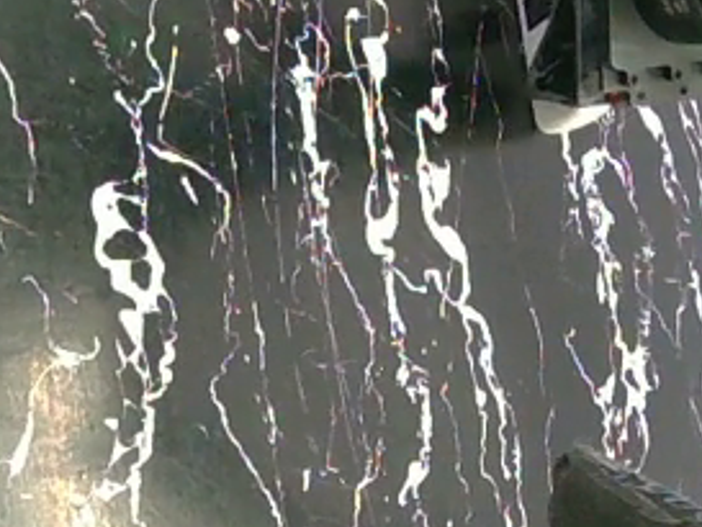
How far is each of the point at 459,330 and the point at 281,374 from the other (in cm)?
11.0

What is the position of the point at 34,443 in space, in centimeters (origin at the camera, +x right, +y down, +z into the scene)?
(-9.4, 5.4, 28.9)

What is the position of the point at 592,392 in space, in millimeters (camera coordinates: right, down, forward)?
(123, 67, 523)

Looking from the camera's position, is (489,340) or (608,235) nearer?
(489,340)

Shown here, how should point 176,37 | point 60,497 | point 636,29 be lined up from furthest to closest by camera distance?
1. point 636,29
2. point 176,37
3. point 60,497

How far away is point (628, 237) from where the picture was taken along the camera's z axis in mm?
573

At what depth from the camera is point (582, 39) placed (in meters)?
0.416

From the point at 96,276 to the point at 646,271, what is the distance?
1.203 feet

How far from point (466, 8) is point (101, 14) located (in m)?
0.211

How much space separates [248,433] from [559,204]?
0.241m

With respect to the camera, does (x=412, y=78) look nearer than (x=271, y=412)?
No

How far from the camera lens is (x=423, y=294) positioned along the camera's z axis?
43.3cm

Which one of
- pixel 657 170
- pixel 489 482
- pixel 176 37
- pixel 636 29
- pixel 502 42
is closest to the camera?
pixel 176 37

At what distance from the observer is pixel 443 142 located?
45.9cm

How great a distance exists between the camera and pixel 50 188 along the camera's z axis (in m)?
0.307

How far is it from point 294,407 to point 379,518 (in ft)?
0.206

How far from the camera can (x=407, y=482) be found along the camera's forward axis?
40.9 cm

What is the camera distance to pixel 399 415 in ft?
1.347

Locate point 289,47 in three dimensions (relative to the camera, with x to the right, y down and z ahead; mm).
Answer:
(-25, -83, 395)

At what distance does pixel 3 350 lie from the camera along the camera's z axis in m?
0.287

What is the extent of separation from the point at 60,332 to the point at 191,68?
0.363 feet

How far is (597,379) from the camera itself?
52.9cm

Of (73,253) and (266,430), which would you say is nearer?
(73,253)
